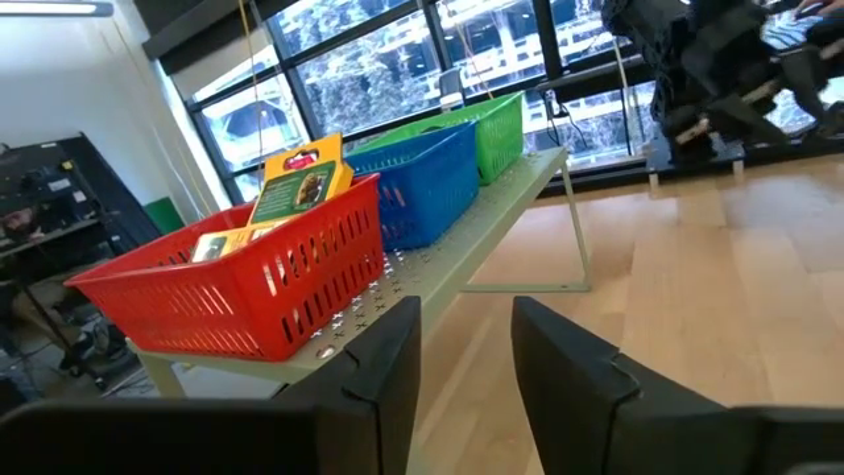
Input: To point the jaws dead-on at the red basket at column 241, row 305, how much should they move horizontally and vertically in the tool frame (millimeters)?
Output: left: 87 mm, then down: 30 mm
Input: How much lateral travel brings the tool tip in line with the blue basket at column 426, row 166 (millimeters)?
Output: left: 10 mm
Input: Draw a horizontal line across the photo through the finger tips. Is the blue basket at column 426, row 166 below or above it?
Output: above
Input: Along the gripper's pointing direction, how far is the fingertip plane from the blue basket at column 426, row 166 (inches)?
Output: 6.4 in
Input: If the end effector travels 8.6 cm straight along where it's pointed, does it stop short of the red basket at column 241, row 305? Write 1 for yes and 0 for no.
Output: 0
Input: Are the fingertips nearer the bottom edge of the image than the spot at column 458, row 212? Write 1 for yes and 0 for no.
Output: 1
